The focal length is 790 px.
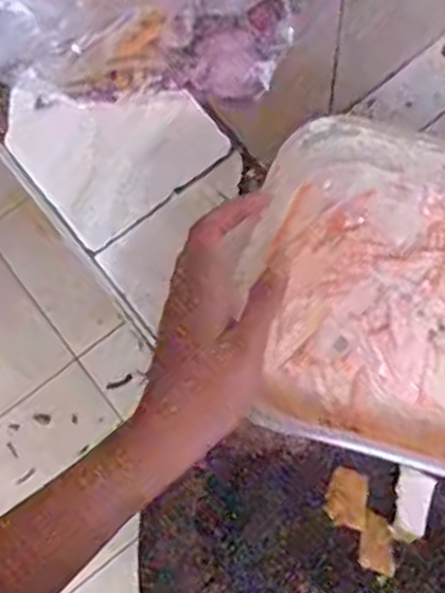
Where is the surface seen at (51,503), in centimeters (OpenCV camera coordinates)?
(-8.0, 9.7, 37.3)

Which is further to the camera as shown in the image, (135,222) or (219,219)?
(135,222)

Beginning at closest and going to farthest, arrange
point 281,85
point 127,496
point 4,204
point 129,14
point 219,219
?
point 127,496 < point 219,219 < point 129,14 < point 281,85 < point 4,204

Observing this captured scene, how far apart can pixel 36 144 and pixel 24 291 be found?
80.3 cm

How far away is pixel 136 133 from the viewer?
22.69 inches

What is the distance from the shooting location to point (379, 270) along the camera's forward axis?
0.449 meters

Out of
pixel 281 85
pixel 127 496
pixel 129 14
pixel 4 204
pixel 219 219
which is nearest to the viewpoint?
pixel 127 496

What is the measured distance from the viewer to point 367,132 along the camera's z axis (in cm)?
44.3

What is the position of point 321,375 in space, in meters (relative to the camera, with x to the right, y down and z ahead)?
(0.055, 0.044, 0.433)

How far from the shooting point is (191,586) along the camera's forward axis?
0.437 meters

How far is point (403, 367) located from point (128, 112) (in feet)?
0.924

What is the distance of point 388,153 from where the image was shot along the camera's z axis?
0.451 m

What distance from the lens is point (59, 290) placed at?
4.440 feet

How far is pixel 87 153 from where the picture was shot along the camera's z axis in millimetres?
578

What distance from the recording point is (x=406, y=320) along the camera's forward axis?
441 millimetres

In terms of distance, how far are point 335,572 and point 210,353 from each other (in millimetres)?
154

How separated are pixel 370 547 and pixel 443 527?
0.150 feet

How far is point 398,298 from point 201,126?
0.206m

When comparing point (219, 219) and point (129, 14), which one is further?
point (129, 14)

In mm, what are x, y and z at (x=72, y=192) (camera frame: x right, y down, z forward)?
(-107, -75, 572)

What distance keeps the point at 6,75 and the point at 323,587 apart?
39.3cm

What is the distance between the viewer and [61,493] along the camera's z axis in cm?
37.5

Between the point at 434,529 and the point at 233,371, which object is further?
the point at 434,529
